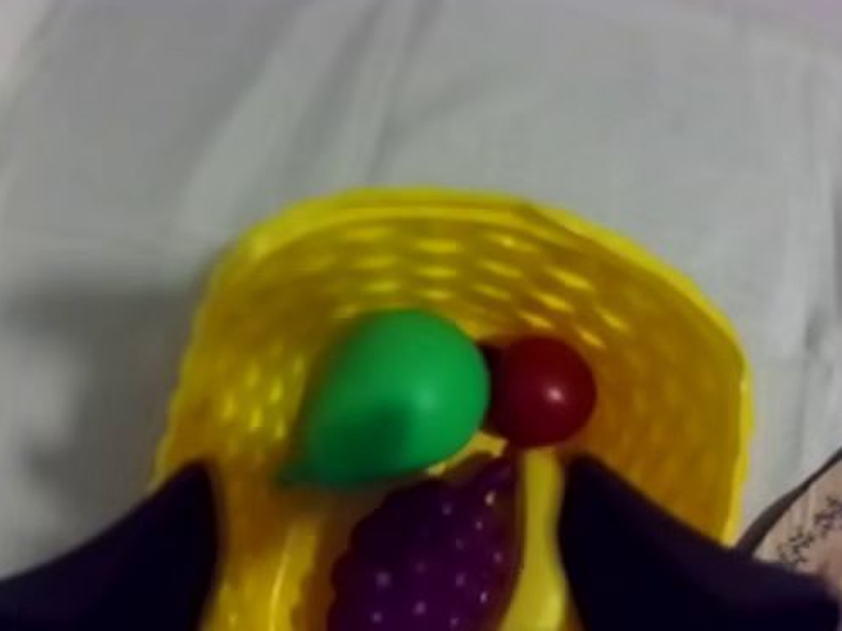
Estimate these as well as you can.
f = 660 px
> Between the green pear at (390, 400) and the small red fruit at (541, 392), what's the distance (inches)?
3
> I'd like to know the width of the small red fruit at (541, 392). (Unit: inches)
2
